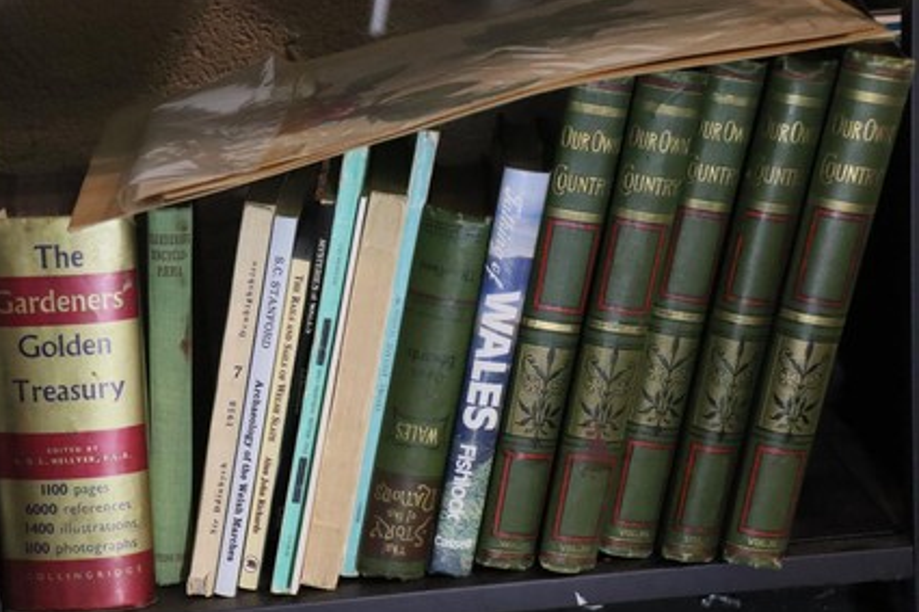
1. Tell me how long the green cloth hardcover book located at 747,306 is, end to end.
Approx. 26.3 centimeters.
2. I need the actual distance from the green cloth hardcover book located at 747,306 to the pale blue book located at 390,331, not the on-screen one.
Approx. 18.1 centimeters.
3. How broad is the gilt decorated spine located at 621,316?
Approx. 2.9 centimeters.
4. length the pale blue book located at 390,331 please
Approx. 21.6 centimeters.
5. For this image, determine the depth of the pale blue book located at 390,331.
Approx. 108.3 centimeters.
